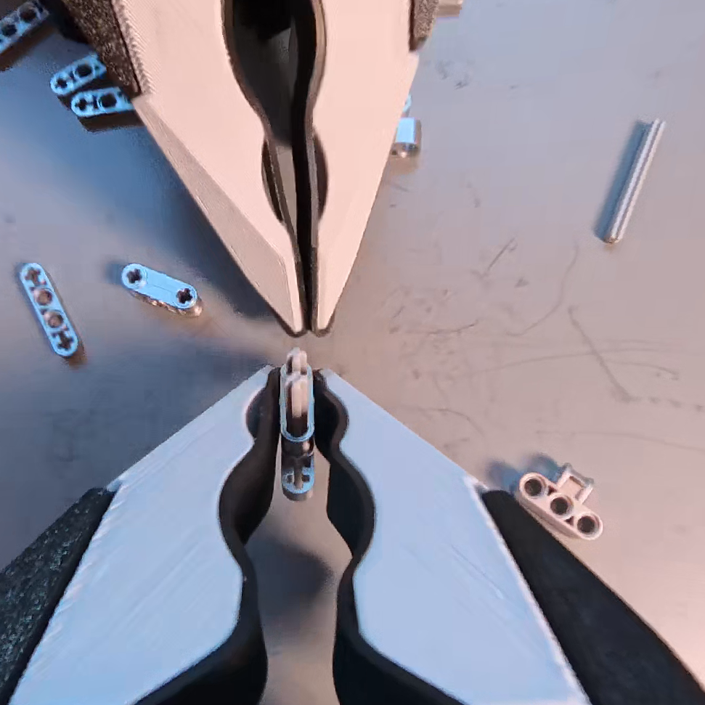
How far back from the lens is the point at (468, 49) in cm? Digits only.
20.3
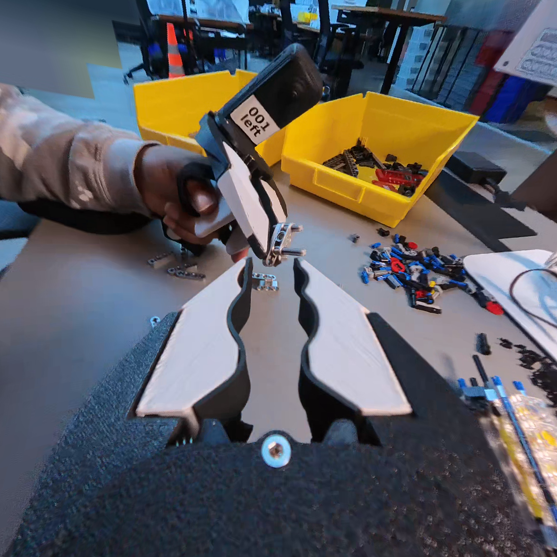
How far back from the lens is the point at (43, 358) in cm? Digits only.
19.4
